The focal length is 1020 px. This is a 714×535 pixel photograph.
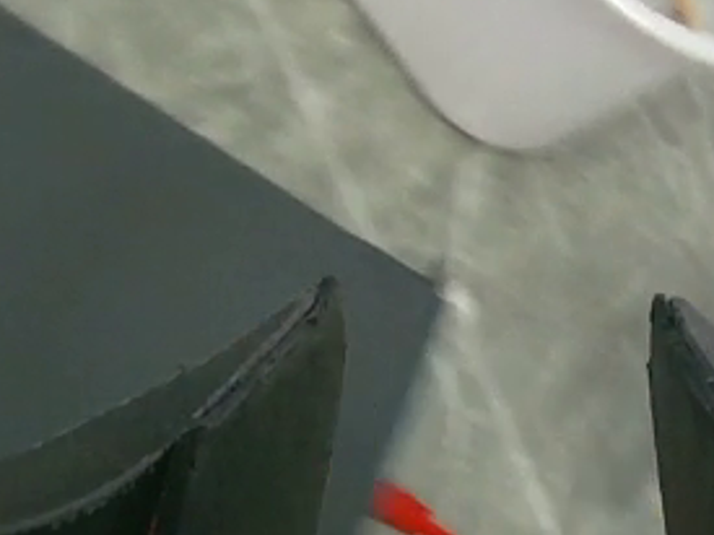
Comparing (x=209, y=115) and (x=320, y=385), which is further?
(x=209, y=115)

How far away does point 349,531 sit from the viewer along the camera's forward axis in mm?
365

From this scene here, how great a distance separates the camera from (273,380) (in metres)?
0.115

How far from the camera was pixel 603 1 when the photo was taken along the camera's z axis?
387 millimetres

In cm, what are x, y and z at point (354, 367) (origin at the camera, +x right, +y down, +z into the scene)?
(0.0, 3.7, 39.0)

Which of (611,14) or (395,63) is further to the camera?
(395,63)

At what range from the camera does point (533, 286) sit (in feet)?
1.661

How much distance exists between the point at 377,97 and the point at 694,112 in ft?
0.784

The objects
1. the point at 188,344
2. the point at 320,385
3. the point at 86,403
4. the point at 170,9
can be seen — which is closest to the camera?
the point at 320,385

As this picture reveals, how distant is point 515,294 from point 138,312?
0.668 ft

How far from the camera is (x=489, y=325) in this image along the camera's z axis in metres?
0.483

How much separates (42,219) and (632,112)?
36.6 cm

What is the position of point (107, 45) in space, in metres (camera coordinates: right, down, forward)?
(-0.103, -0.094, 0.447)

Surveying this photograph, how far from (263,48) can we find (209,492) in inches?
16.11

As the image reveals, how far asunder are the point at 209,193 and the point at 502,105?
162 millimetres

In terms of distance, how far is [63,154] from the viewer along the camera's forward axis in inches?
14.56

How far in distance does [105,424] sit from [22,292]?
0.847 ft

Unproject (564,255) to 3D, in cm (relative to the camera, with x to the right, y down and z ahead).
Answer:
(10.8, -0.6, 52.4)

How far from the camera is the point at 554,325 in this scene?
50.2cm

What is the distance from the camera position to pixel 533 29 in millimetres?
430

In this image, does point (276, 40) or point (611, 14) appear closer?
point (611, 14)

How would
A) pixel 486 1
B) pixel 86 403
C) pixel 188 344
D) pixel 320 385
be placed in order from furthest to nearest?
pixel 486 1
pixel 188 344
pixel 86 403
pixel 320 385

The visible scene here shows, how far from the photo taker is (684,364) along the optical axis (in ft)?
0.371
